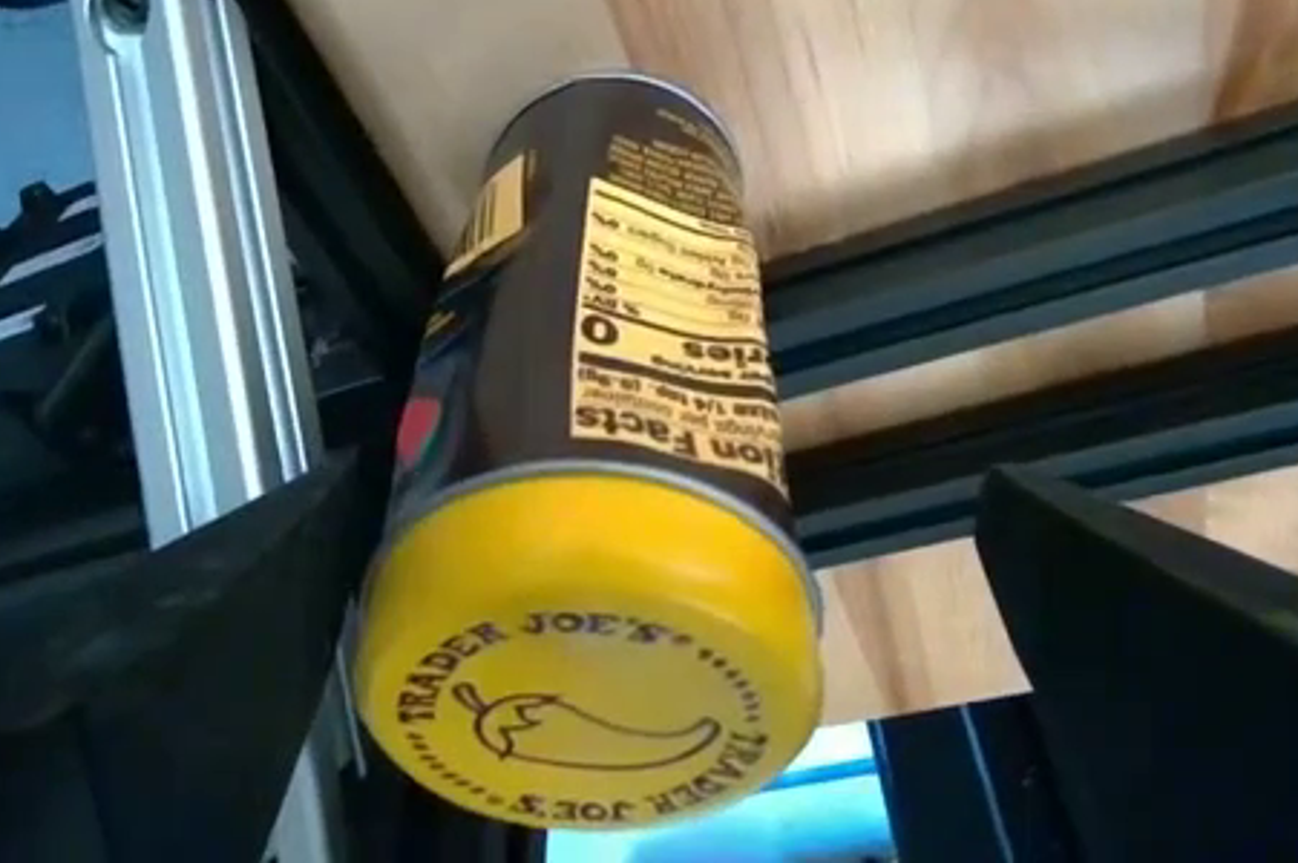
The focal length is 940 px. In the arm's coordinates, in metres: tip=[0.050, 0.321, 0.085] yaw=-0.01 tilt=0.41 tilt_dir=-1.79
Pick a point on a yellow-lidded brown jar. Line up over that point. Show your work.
Yellow-lidded brown jar: at (597, 490)
Where the gripper would land: (684, 500)
Gap right in the picture ≈ -0.009 m
Gap up in the picture ≈ 0.013 m
Picture right, in the arm's axes = (cos(yaw), sin(yaw)) = (cos(-0.01), sin(-0.01)) = (1.000, -0.010)
Picture up, in the arm's axes = (-sin(yaw), cos(yaw)) = (0.010, 1.000)
Move = gap right * picture right + gap up * picture up = -0.009 * (1.000, -0.010) + 0.013 * (0.010, 1.000) = (-0.009, 0.013) m
New position = tip + move = (0.050, 0.321) + (-0.009, 0.013) = (0.041, 0.334) m
Length of the move = sqrt((-0.009)^2 + 0.013^2) = 0.016 m
Lined up already (within 0.02 m)? 0.016 < 0.02, so yes
